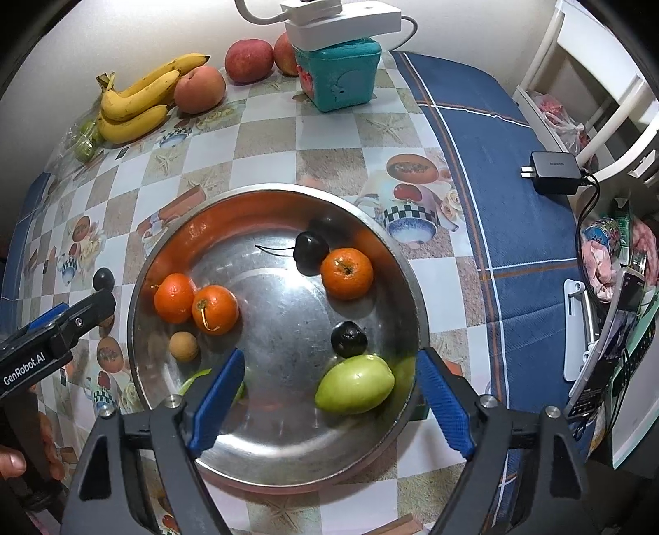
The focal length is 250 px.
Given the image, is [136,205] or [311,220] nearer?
[311,220]

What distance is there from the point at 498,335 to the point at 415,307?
0.10m

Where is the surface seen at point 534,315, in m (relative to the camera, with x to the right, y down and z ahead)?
(0.202, 0.032, 0.186)

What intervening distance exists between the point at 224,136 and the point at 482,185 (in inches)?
11.56

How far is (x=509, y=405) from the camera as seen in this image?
0.17m

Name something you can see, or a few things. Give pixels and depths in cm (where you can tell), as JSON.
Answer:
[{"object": "charger", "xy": [552, 170]}, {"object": "steel bowl", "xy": [137, 288], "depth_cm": 17.0}, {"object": "pale green fruit", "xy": [354, 382], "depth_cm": 14.9}]

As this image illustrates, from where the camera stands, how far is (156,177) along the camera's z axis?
0.770 feet

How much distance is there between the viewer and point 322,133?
236mm

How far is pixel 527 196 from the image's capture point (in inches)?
8.49

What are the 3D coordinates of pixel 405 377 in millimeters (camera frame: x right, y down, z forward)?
(53, 65, 159)

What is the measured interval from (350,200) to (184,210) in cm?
16.7

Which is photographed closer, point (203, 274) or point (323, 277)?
point (323, 277)

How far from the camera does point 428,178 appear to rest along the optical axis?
218 mm

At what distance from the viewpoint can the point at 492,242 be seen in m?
0.20

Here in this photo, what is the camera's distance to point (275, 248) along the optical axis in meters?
0.20

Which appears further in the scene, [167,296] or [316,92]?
[316,92]

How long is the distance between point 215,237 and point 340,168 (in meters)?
0.13

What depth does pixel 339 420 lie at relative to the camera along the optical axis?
173 millimetres
